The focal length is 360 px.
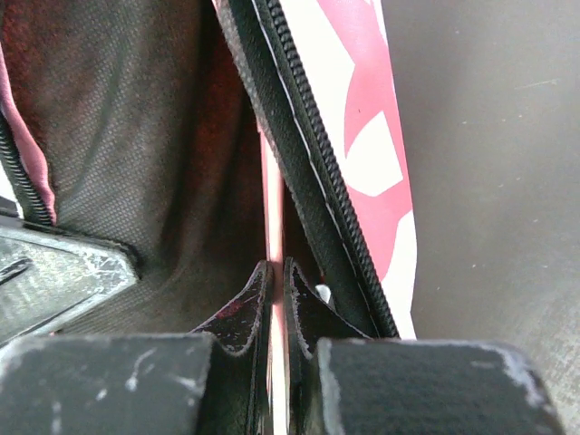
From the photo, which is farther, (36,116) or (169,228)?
(169,228)

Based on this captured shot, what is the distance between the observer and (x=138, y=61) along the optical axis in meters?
0.118

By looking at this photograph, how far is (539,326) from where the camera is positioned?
216 millimetres

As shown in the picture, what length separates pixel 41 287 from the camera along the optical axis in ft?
0.390

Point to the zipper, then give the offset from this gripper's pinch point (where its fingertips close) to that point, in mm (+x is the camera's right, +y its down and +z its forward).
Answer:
(299, 172), offset (7, -34, -44)

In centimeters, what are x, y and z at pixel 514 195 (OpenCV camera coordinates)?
(14.5, -1.6, 22.7)

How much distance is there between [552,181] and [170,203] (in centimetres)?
22.5

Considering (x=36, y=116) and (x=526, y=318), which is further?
(x=526, y=318)

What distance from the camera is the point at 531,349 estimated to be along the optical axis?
8.56 inches

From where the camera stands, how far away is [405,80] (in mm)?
265

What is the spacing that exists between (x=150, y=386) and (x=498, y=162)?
0.843ft

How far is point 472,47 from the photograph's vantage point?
0.801 ft

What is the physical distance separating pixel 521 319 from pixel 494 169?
0.098 m

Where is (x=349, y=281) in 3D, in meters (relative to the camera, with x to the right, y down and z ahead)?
(0.020, 0.020, 0.118)

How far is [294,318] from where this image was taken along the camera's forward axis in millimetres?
88

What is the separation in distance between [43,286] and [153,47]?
90mm

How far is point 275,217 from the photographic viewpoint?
0.132m

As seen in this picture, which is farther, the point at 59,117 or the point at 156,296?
the point at 156,296
